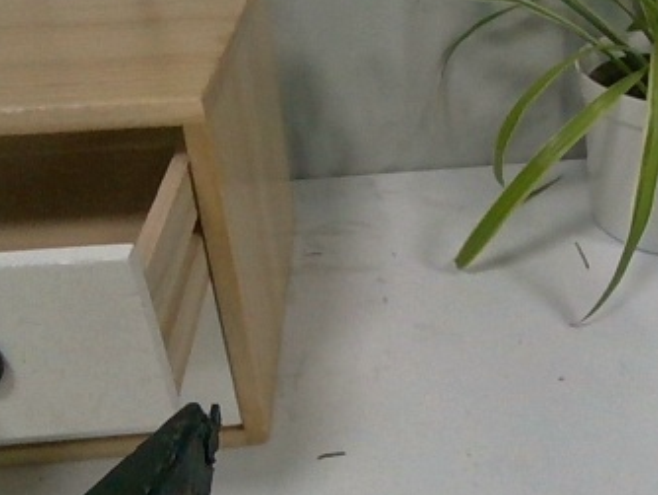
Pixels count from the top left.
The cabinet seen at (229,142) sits 42.6 cm from the camera.
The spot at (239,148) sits 45.2 cm from the camera.
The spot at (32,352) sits 30.0 cm from the camera.
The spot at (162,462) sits 8.8 cm from the camera.
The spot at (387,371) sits 53.4 cm from the camera.
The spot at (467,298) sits 59.6 cm from the camera.
